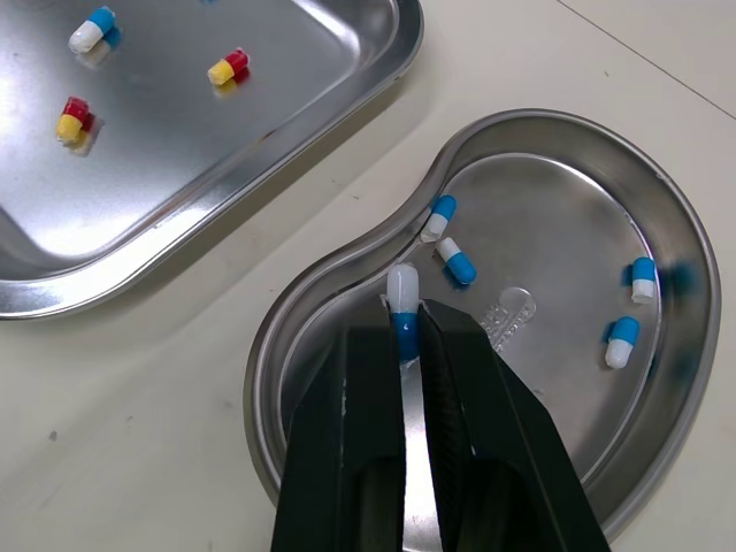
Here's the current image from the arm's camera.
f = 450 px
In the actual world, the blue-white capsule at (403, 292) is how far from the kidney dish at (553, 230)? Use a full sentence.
distance from the blue-white capsule at (403, 292) to the kidney dish at (553, 230) is roughly 10.7 cm
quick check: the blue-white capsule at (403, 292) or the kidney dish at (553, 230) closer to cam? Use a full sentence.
Of the kidney dish at (553, 230) and the blue-white capsule at (403, 292), the one nearer the lens is the blue-white capsule.
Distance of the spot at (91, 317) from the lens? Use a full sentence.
The spot at (91, 317) appears at a camera distance of 15.1 cm.
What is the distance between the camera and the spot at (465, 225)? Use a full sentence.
Seen from the camera, the spot at (465, 225) lies at a depth of 17.5 cm.
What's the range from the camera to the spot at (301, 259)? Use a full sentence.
The spot at (301, 259) lies at roughly 16.7 cm from the camera.
